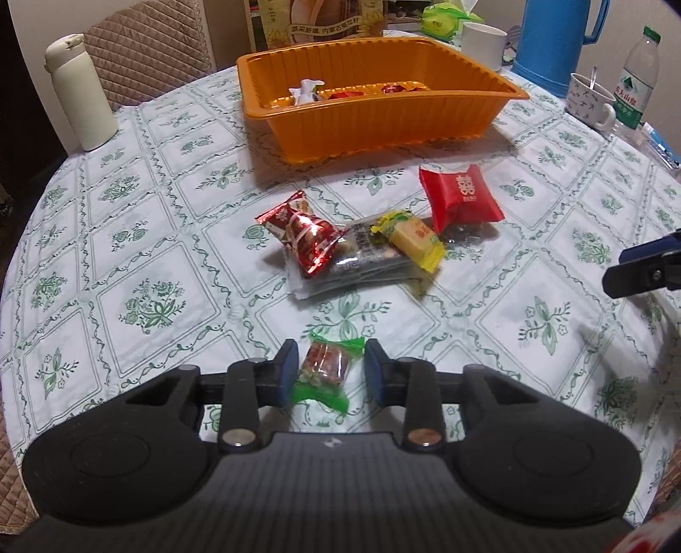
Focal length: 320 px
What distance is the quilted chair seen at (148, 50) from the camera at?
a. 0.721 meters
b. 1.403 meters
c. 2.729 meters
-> a
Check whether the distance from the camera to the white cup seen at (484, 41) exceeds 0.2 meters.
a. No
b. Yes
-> b
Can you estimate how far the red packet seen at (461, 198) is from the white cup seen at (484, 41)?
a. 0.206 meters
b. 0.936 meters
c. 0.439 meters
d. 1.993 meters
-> c
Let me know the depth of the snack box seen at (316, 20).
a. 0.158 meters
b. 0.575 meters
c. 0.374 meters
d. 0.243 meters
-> c
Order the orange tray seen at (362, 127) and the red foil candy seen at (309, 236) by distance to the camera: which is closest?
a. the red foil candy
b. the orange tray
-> a
